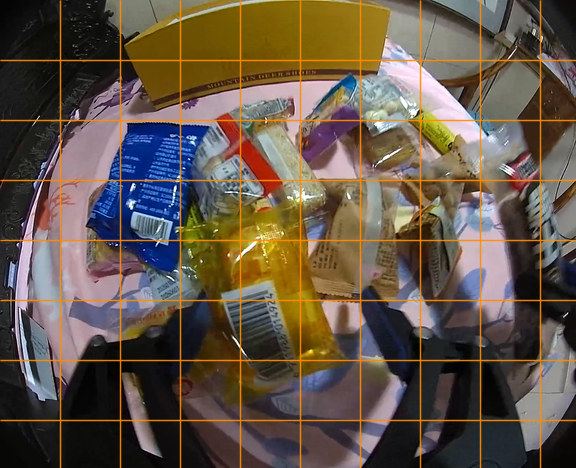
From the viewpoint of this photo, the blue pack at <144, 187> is 13.0 centimetres away.
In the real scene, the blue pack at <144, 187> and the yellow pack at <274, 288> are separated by 11.4 centimetres, point to point.
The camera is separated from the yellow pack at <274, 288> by 9.9 centimetres.
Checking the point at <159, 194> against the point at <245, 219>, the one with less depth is the point at <245, 219>.
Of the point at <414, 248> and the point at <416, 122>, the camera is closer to the point at <414, 248>.
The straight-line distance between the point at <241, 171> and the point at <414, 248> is 13.6 centimetres.
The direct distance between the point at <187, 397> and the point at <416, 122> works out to 34.3 centimetres.
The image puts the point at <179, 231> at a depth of 13.1 centimetres.
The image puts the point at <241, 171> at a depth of 11.1 centimetres.
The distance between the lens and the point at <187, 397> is 11.5 centimetres.
